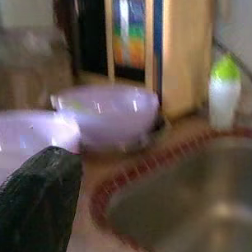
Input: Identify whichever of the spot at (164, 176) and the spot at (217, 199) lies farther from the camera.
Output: The spot at (217, 199)
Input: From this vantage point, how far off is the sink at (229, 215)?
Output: 539 mm
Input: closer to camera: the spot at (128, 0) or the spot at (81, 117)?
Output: The spot at (81, 117)
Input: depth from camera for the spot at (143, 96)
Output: 504 mm
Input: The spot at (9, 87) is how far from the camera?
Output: 562 mm
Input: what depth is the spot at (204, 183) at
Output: 523 mm
